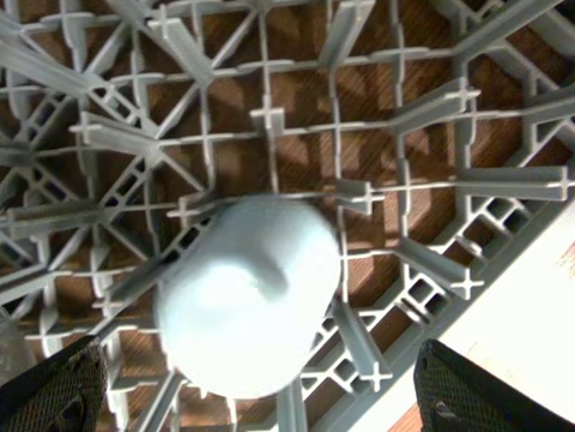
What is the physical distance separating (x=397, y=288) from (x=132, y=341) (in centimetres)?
17.4

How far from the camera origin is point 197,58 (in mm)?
190

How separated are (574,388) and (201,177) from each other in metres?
0.278

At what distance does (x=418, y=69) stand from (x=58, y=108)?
0.715 ft

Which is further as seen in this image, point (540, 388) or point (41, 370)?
point (540, 388)

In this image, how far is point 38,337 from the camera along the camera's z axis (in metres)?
0.231

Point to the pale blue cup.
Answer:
[248,294]

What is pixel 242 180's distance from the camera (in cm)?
23.9

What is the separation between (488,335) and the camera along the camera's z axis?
26.3 cm

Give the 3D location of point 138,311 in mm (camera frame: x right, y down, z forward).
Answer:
(-96, 62, 243)

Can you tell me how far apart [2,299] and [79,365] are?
16.1 centimetres

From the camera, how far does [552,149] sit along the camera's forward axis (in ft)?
0.807

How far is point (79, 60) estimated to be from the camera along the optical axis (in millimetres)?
219

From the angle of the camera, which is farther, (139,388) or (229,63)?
(139,388)

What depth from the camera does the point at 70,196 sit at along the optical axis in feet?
0.748

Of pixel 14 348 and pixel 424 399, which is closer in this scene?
pixel 424 399

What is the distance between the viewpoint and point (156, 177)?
0.777ft

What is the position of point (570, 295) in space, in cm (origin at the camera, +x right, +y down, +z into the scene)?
(18.0, 5.1, 26.3)
